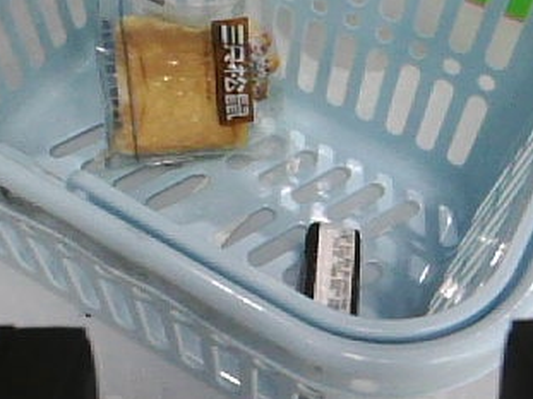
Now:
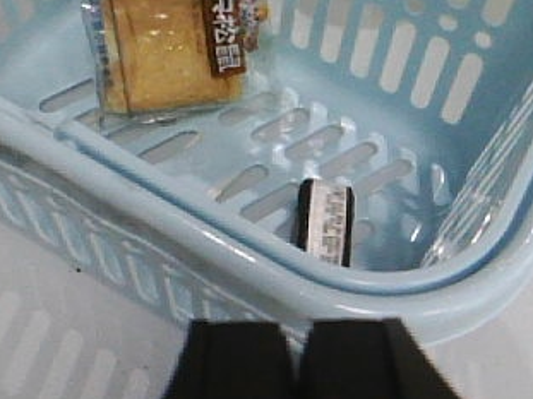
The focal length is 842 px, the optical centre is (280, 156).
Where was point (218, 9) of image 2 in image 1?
[229, 59]
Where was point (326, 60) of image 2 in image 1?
[332, 103]
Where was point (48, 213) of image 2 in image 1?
[59, 259]
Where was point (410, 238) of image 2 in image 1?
[418, 279]
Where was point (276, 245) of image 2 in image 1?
[285, 294]
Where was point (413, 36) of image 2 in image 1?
[418, 80]
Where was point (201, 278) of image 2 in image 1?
[209, 325]
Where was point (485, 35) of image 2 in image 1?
[489, 78]
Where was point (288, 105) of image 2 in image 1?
[295, 148]
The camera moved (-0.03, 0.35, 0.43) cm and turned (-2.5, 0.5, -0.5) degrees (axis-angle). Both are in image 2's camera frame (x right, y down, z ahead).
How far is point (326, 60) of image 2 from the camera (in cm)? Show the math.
Same point in image 1: (332, 103)
Lens distortion: small
Without the rotation = (332, 103) rotated by (2.5, -0.5, 0.5) degrees = (325, 66)
Parallax in y = 66 - 60 = 6 px, too small to triangulate
Estimated depth ~ 47.6 cm
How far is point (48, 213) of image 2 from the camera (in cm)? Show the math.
Same point in image 1: (59, 259)
Lens distortion: small
Without the rotation = (59, 259) rotated by (2.5, -0.5, 0.5) degrees = (51, 220)
Parallax in y = 220 - 213 = 7 px, too small to triangulate
Estimated depth ~ 36.5 cm
